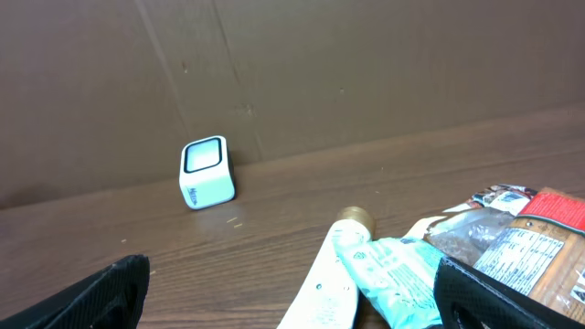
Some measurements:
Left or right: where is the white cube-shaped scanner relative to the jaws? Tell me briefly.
Going by the photo, left.
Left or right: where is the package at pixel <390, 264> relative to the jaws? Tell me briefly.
Going by the photo, right.
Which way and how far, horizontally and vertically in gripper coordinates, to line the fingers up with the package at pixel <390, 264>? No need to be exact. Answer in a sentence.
It's 3 in to the right and 4 in down.
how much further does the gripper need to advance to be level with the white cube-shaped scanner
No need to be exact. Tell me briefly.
15 in in the pointing direction.
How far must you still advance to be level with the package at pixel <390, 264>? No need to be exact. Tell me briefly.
Looks like 5 in.
